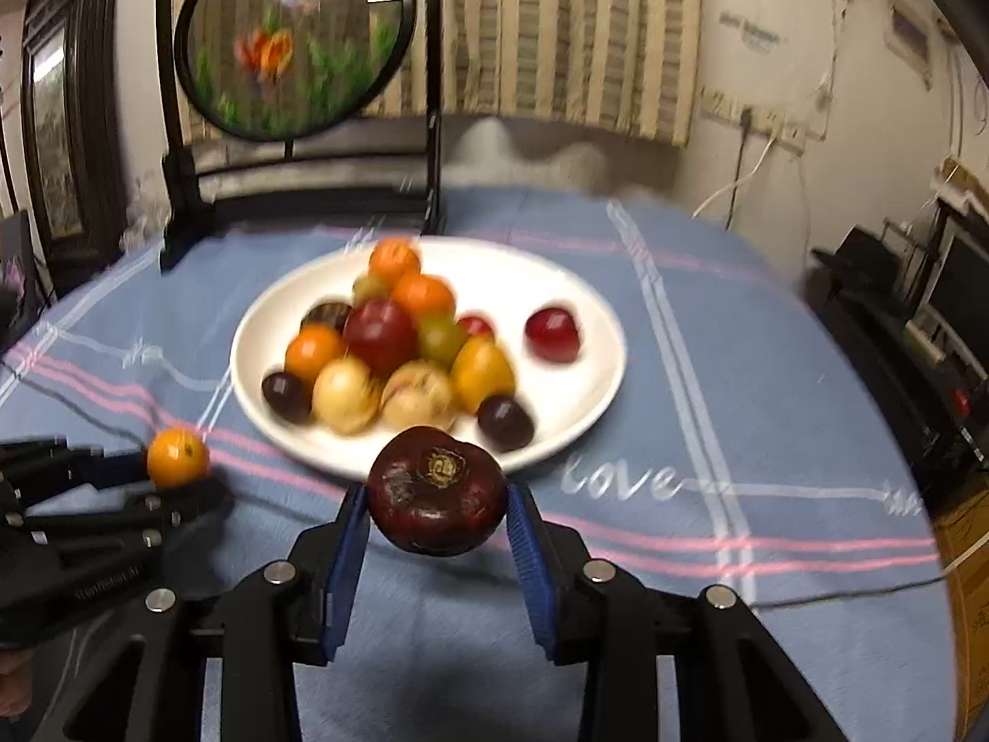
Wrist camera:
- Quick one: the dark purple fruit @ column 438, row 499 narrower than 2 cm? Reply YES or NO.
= NO
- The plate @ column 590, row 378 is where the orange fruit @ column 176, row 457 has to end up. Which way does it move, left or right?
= right
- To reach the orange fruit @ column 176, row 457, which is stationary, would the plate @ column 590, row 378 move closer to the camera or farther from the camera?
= closer
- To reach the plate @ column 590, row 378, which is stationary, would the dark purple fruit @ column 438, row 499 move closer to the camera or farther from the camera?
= farther
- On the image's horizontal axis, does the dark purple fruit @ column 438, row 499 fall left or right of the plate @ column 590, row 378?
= left
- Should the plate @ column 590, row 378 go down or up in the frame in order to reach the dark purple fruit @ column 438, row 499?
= down
